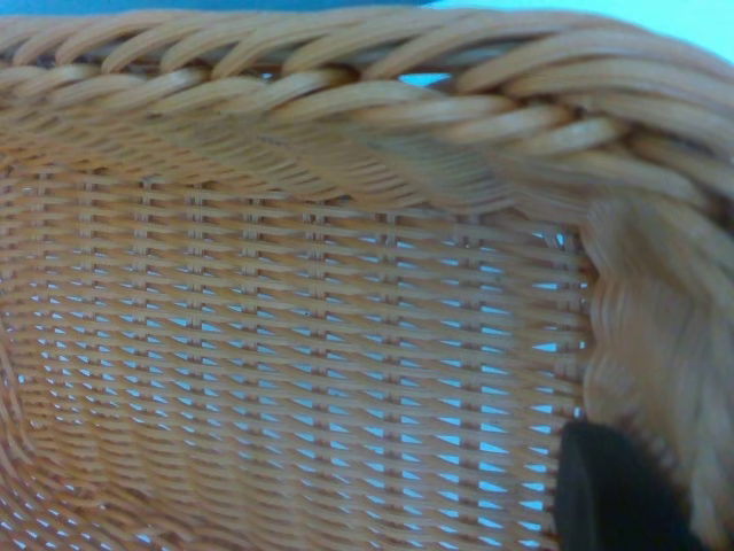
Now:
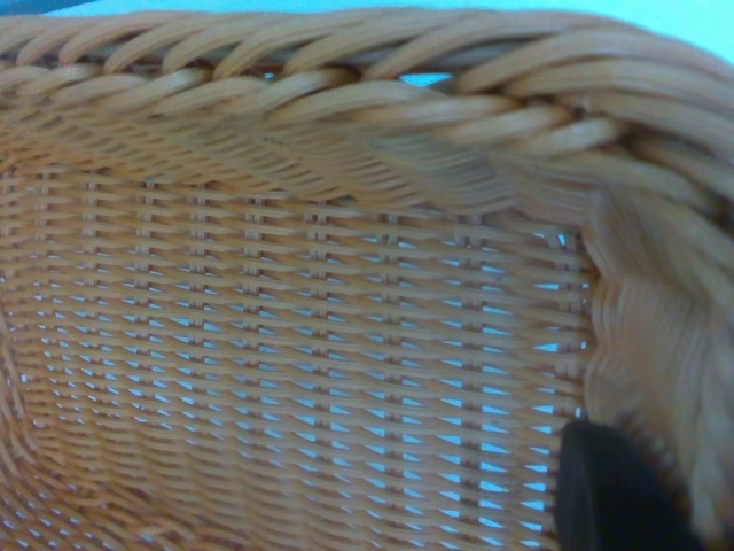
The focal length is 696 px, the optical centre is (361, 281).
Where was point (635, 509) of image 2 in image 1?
on the gripper
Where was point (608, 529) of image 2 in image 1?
on the gripper
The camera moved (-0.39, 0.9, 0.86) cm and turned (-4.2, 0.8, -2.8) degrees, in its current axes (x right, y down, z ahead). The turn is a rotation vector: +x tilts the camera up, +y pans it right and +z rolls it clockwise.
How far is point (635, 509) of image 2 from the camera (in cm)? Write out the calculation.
In image 1: it moves with the camera, so can't triangulate
Depth by eye ≈ 9.3 cm
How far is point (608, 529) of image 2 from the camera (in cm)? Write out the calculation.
In image 1: it moves with the camera, so can't triangulate
Depth by eye ≈ 8.9 cm
